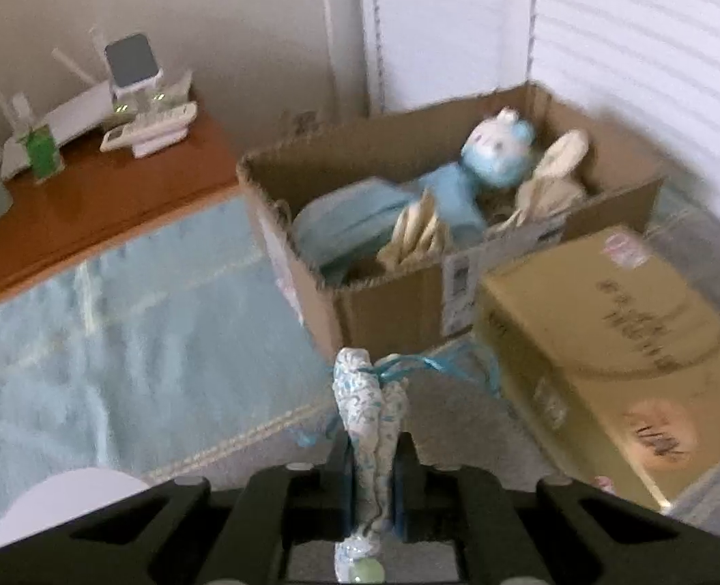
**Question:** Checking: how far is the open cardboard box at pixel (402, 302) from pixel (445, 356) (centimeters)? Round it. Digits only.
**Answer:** 5

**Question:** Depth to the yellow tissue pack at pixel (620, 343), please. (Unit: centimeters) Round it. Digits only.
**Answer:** 19

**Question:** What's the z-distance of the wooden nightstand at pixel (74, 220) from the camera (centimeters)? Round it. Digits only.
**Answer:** 51

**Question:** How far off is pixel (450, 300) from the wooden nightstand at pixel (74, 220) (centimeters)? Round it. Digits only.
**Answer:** 46

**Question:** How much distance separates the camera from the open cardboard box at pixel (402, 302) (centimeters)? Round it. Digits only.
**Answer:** 23

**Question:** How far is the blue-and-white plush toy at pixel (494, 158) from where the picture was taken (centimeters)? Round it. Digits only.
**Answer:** 32

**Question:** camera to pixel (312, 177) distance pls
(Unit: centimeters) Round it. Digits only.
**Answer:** 32

